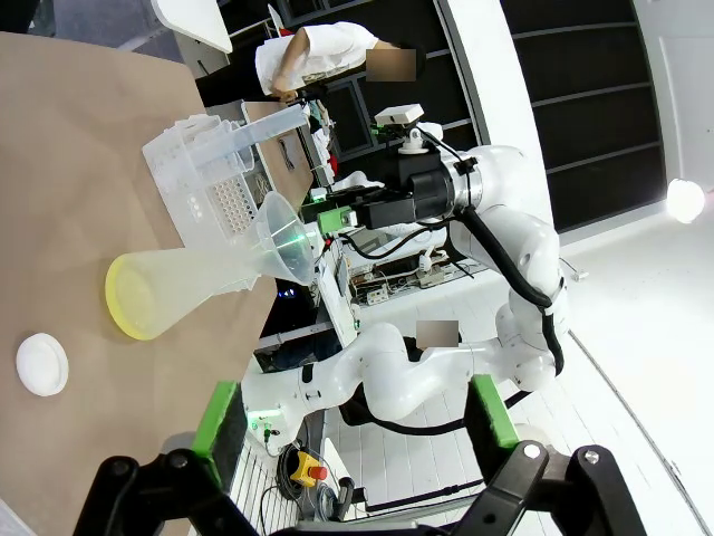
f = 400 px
Any idea how far the spot at x=534, y=408 is from the spot at x=19, y=281? Report lengths in m. Number only.
3.19
Guess how far the spot at x=605, y=337 is from the lens. Report lengths in m. Number only.
3.02
how far away is the spot at x=599, y=164 from the spot at x=605, y=337
Report lengths in m. Number only.
2.34
